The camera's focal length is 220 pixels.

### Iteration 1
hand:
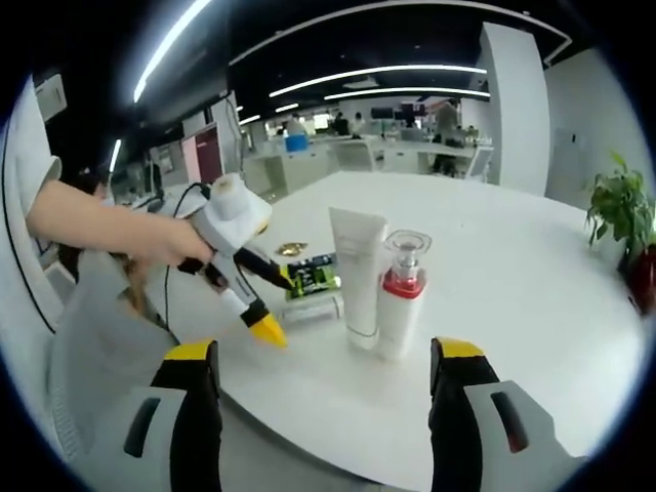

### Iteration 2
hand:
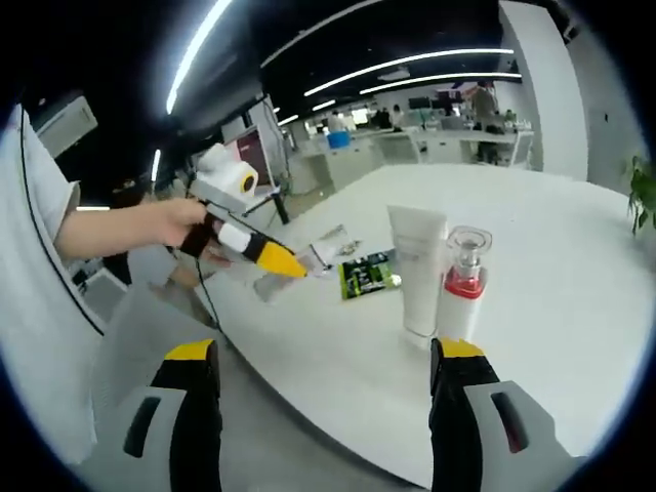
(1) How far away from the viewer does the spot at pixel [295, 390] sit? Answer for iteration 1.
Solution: Somewhere near 22.6 cm.
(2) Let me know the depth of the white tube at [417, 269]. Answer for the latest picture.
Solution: It's 19.2 cm away.
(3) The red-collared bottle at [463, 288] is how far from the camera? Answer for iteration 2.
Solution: Roughly 15.6 cm.
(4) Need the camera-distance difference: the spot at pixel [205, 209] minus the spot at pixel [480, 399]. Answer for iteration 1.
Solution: by 16.2 cm
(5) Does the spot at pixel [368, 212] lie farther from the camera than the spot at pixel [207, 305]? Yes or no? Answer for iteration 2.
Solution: Yes.
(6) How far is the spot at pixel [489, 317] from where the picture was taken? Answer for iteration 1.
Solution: It's about 25.8 cm away.
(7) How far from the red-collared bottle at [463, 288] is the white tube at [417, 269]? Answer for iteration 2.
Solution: Somewhere around 4.9 cm.
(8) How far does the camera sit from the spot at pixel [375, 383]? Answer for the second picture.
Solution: Its depth is about 22.3 cm.
